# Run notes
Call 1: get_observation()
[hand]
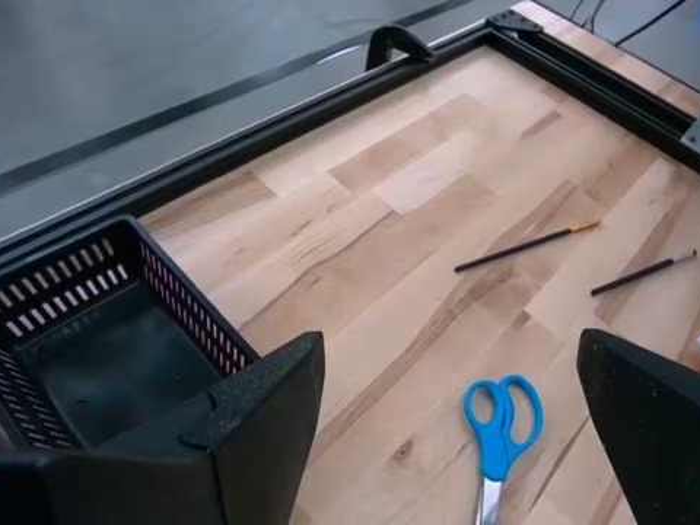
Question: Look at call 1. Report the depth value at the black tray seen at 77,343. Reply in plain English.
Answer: Roughly 30.6 cm.

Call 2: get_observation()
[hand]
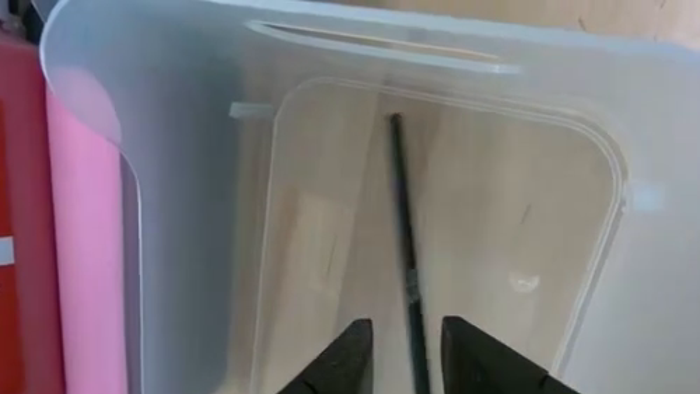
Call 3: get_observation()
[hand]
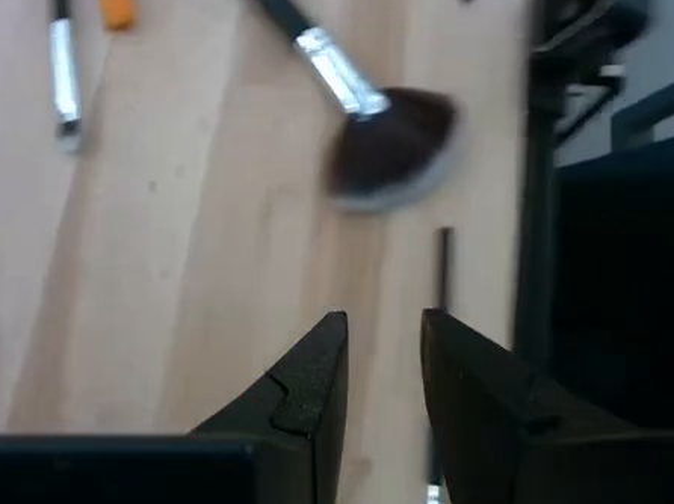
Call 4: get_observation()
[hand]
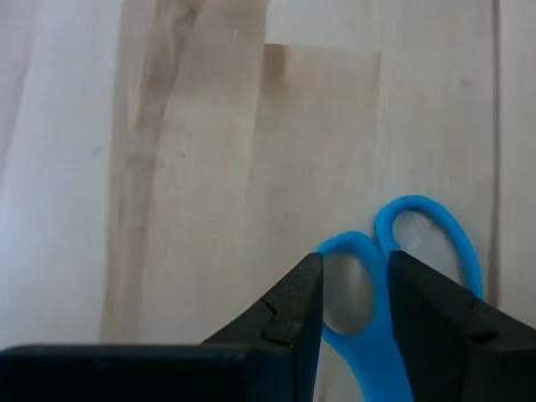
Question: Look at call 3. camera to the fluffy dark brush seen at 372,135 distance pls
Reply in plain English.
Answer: Looks like 21.1 cm.

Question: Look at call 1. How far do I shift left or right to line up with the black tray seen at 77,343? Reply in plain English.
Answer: 22.8 cm left, approximately.

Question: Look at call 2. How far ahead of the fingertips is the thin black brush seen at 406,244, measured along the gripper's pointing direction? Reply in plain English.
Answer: Approx. 5.6 cm.

